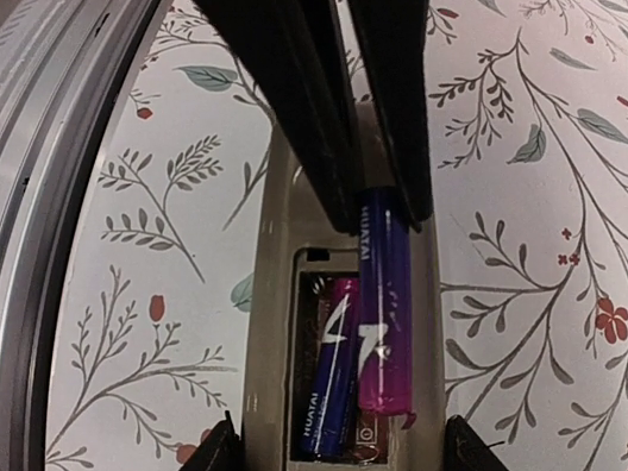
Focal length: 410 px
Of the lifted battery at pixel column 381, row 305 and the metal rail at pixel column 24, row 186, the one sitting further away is the metal rail.
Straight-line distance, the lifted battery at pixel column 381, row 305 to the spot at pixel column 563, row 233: 9.0 centimetres.
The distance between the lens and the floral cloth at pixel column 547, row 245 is 12.0 centimetres.
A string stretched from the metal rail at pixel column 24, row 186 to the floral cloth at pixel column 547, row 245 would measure 20.9 centimetres.
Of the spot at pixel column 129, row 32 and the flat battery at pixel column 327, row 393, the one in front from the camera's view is the flat battery at pixel column 327, row 393.
